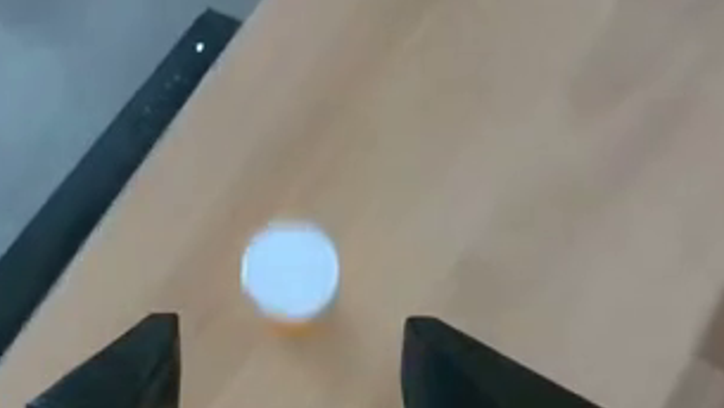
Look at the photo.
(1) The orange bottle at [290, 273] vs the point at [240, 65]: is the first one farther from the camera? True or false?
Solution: false
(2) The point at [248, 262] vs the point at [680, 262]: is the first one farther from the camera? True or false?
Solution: false
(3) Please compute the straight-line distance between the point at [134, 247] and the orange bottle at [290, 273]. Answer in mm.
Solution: 88 mm
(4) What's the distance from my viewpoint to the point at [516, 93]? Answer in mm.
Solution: 297 mm
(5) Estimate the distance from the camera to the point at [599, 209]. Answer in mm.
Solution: 286 mm
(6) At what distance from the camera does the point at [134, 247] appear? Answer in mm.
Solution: 271 mm
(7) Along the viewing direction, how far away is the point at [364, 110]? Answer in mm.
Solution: 292 mm
